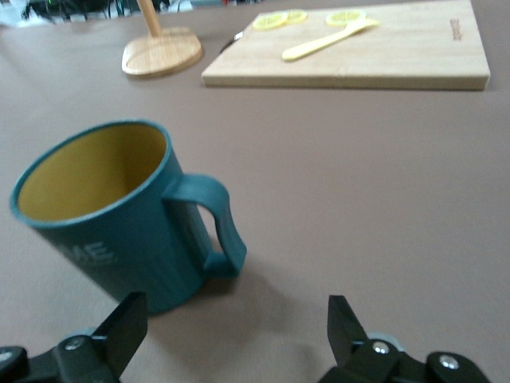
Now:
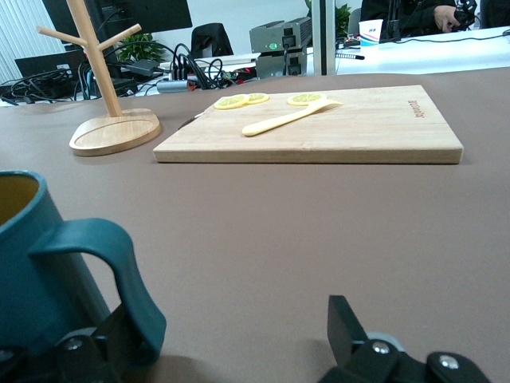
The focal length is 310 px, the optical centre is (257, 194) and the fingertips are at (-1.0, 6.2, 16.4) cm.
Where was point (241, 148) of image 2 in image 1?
[282, 74]
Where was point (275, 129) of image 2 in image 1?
[313, 54]
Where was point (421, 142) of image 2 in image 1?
[452, 69]
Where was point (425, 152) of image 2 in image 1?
[453, 79]
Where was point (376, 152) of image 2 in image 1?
[407, 79]
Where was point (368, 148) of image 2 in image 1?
[400, 75]
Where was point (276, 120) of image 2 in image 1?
[315, 44]
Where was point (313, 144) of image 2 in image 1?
[348, 69]
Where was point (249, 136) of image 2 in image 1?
[289, 60]
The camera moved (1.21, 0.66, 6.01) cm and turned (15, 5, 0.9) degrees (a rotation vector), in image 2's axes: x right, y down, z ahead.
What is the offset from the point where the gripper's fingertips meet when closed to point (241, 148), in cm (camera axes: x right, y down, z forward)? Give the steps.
Same point in image 1: (282, 74)
Lens distortion: small, but the shift is too small to rely on once the turn is undone
Estimated depth ≈ 33.8 cm
Right of the camera = (x − centre x) × depth / focal length = (241 − 257) × 33.8 / 310 = -1.7 cm
Down from the camera = (y − centre y) × depth / focal length = (148 − 194) × 33.8 / 310 = -5.0 cm
Offset = (right, down, depth) − fingertips = (-1.7, -5.0, 33.8) − (-1.0, 6.2, 16.4) = (-0.7, -11.2, 17.4) cm
Would the fingertips close on that exact spot? no
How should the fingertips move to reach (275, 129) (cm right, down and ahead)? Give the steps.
Same point in image 1: (313, 54)
Lens distortion: small, but the shift is too small to rely on once the turn is undone
Estimated depth ≈ 37.4 cm
Right of the camera = (x − centre x) × depth / focal length = (275 − 257) × 37.4 / 310 = 2.2 cm
Down from the camera = (y − centre y) × depth / focal length = (129 − 194) × 37.4 / 310 = -7.8 cm
Offset = (right, down, depth) − fingertips = (2.2, -7.8, 37.4) − (-1.0, 6.2, 16.4) = (3.2, -14.0, 21.0) cm
Would the fingertips close on that exact spot? no
